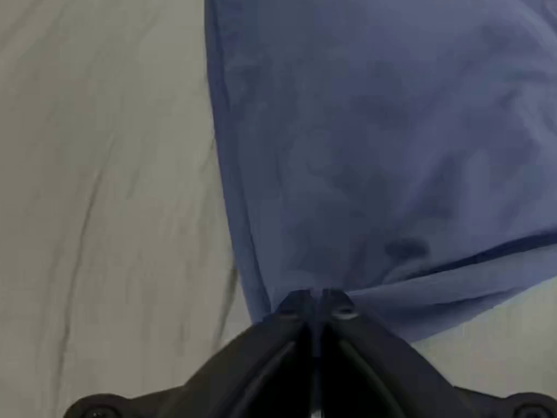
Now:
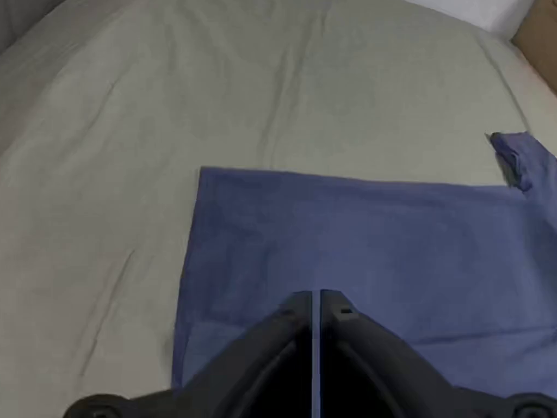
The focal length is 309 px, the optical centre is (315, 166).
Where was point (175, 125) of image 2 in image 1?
out of view
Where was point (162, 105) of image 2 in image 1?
out of view
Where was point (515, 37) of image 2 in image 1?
out of view
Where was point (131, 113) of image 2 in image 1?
out of view
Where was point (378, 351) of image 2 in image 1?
on the gripper
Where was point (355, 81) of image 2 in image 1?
out of view
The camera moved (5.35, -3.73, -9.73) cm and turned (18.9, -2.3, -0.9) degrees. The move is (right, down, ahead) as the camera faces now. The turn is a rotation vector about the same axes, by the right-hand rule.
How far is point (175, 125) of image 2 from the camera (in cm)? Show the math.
Match in image 1: out of view, so can't triangulate
Depth by eye ≈ 34.5 cm
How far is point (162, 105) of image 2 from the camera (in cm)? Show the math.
Match in image 1: out of view, so can't triangulate
Depth by eye ≈ 36.2 cm
